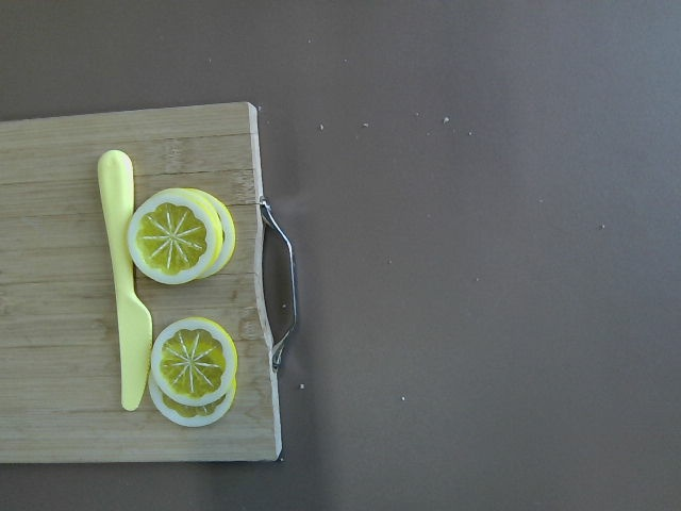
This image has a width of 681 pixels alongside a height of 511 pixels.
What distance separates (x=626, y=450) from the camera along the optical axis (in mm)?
328

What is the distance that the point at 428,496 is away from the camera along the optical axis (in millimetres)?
341

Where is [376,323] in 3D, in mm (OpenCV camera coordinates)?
(23, 47, 334)

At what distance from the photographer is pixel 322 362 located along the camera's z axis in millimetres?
339

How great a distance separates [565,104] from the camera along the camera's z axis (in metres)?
0.314

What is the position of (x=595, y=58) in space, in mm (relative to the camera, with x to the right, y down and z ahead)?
(160, -124, 310)

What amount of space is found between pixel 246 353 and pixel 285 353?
0.028 m

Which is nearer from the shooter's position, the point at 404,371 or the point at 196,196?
the point at 196,196

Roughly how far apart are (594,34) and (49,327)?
0.408m

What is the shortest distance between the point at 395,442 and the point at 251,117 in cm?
23.9

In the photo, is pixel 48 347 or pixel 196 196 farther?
pixel 48 347

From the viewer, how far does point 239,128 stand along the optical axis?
0.316 m

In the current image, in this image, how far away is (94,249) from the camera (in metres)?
0.331

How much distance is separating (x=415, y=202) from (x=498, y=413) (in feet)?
0.502

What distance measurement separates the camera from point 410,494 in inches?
13.46

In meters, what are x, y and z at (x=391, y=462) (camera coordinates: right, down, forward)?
(0.034, 0.145, 0.341)

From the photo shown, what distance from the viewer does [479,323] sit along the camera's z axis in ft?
1.080

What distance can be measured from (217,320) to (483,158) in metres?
0.205

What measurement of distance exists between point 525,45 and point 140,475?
395mm

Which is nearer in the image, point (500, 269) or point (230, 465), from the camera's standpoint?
point (500, 269)

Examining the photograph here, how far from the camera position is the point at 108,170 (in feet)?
1.031
